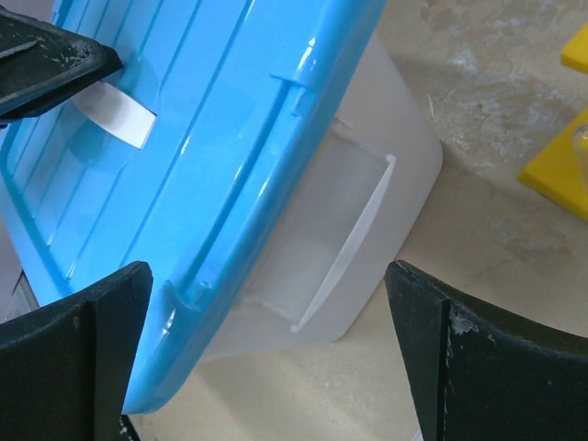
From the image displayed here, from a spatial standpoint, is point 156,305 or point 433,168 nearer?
point 156,305

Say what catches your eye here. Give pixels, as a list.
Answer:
- translucent bin (334, 230)

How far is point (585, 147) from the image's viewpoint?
168 mm

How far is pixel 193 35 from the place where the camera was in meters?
0.19

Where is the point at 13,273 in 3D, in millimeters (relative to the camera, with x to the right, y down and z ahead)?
(-514, 97, 690)

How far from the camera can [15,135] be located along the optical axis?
1.043ft

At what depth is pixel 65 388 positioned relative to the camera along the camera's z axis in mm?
85

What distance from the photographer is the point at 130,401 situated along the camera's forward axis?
0.15 m

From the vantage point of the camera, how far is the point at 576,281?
0.753 ft

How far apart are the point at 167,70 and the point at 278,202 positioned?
109mm

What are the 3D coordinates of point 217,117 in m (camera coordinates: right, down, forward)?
(-0.033, -0.044, 0.167)

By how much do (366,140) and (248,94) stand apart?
0.199 ft

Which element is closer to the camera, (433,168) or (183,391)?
(433,168)

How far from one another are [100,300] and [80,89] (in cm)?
19.1

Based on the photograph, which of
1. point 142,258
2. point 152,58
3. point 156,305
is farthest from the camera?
point 152,58

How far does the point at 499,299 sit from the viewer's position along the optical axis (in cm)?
25.0

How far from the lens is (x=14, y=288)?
702mm

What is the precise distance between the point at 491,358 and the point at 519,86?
0.25 m
